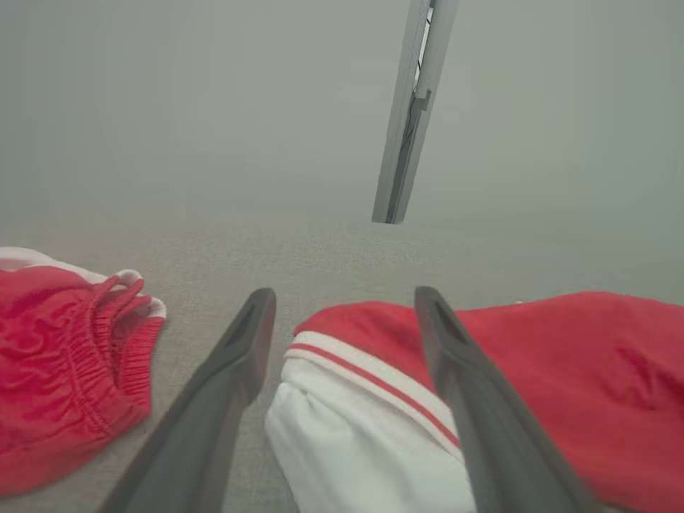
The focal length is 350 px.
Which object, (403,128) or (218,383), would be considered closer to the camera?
(218,383)

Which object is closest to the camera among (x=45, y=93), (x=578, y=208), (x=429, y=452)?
(x=429, y=452)

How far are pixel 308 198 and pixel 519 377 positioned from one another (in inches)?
22.36

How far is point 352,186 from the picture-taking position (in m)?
0.697

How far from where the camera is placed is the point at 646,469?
0.166m

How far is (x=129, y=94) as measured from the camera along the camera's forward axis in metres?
0.604

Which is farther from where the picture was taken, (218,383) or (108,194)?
(108,194)

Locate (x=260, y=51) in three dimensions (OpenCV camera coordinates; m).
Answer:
(-0.131, -0.333, 0.580)

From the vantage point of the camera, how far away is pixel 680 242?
2.493ft

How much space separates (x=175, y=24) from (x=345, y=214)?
0.420 metres

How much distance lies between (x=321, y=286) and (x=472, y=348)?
0.216 meters

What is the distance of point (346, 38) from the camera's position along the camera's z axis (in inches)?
22.63

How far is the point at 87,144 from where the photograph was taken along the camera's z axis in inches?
25.20

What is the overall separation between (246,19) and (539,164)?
1.922 ft

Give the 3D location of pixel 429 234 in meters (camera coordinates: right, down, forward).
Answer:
(0.107, -0.027, 0.424)

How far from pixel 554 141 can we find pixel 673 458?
0.634 m

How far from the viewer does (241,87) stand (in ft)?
1.986

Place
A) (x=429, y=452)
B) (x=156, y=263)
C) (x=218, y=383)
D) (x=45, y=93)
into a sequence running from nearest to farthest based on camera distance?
(x=218, y=383)
(x=429, y=452)
(x=156, y=263)
(x=45, y=93)

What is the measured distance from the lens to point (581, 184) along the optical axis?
700 mm

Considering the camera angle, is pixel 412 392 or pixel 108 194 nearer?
pixel 412 392

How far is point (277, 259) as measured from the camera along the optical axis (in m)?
0.323

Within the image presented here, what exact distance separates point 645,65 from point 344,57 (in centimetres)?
53.0

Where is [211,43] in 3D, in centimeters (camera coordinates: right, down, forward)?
(-20.7, -34.2, 57.2)
